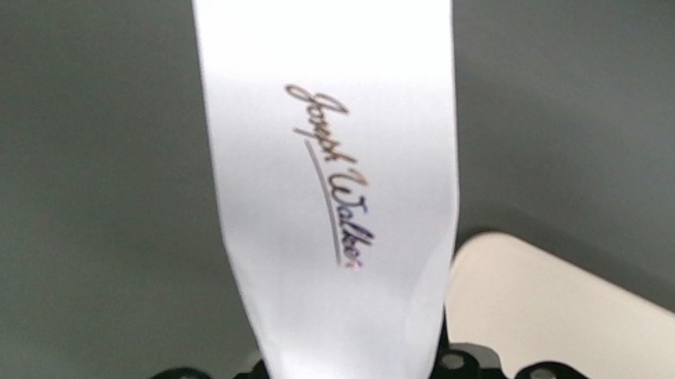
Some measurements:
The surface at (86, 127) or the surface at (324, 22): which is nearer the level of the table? the surface at (86, 127)
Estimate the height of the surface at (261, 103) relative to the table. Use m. 0.315 m
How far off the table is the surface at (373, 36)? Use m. 0.313 m
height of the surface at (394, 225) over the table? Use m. 0.311 m
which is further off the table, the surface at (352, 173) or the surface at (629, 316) the surface at (352, 173)
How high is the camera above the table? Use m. 0.393 m
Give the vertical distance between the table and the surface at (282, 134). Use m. 0.314 m
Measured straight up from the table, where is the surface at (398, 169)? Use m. 0.312 m
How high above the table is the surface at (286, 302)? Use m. 0.313 m
